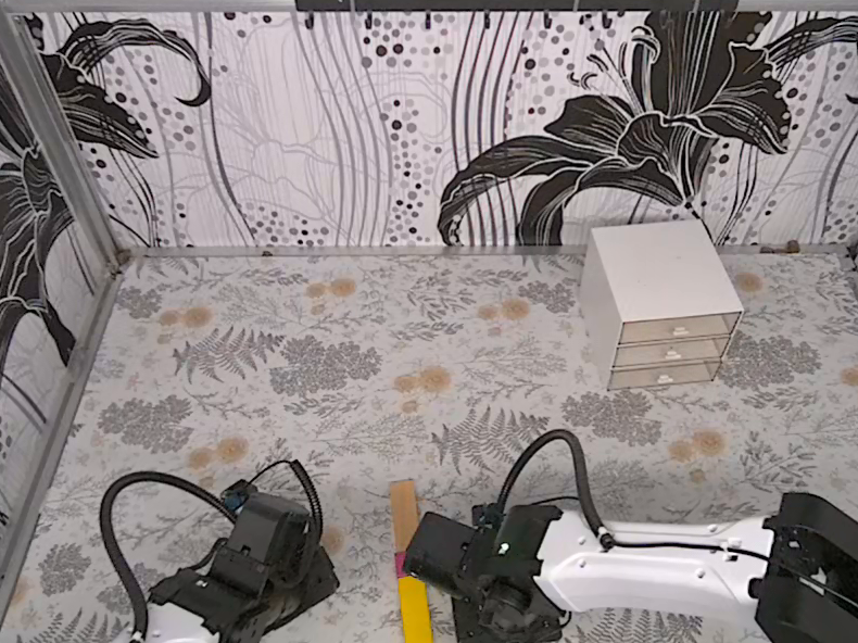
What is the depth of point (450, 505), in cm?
97.2
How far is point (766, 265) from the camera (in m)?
1.223
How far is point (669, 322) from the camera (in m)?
1.011
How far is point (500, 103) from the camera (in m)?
1.084
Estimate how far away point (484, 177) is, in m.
1.177
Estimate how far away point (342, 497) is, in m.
0.972
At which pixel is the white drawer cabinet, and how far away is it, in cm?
(661, 303), 98.1 cm
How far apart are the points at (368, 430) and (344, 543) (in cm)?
15.4
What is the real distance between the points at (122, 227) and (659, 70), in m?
0.830
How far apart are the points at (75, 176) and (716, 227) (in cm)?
96.3
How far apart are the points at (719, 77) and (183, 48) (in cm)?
70.2
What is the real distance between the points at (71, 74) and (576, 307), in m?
0.756
